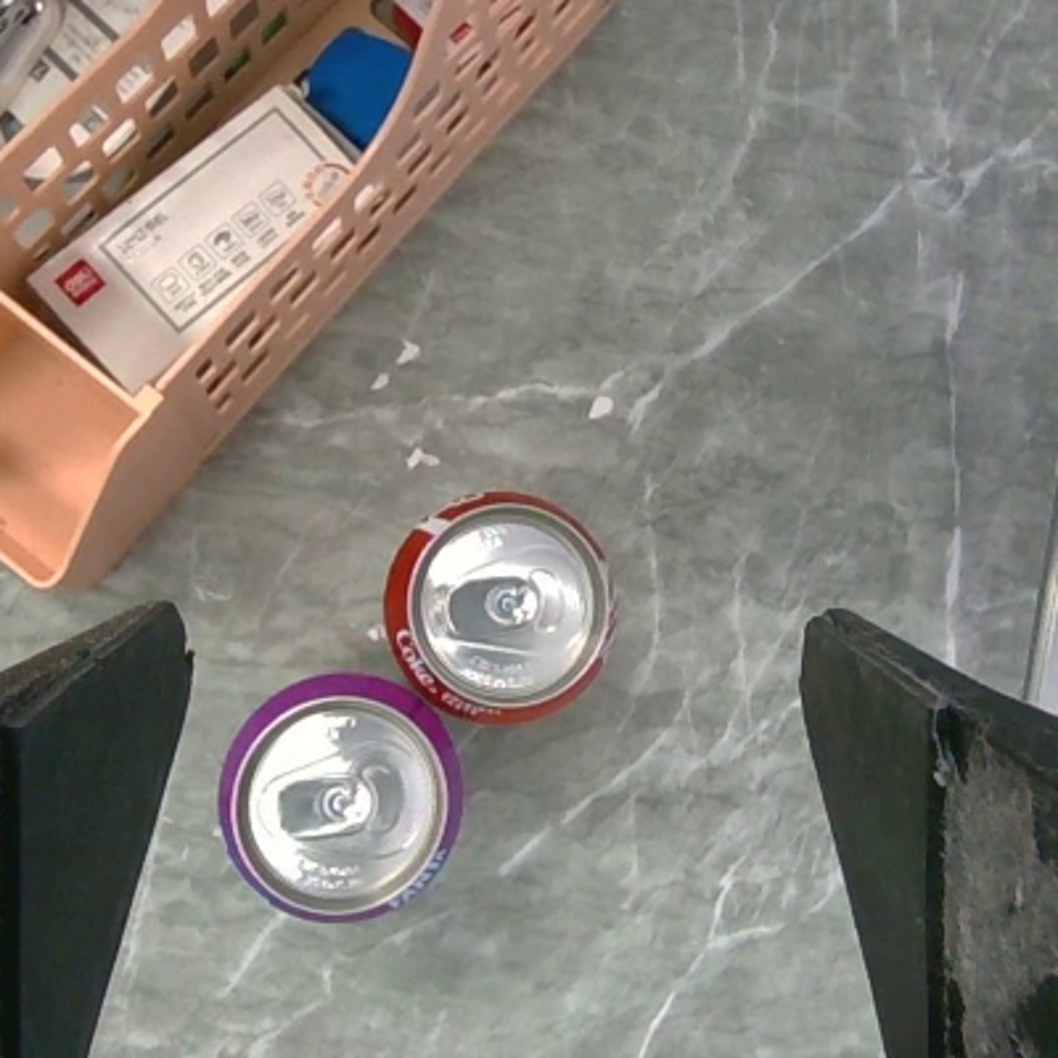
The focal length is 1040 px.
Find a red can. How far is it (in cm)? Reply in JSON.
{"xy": [498, 596], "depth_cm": 27.6}
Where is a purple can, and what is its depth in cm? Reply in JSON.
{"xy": [339, 784], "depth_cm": 26.3}
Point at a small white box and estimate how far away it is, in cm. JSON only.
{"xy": [138, 286], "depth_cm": 34.8}
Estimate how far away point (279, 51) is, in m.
0.395
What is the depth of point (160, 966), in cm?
35.5
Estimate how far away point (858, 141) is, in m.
0.443
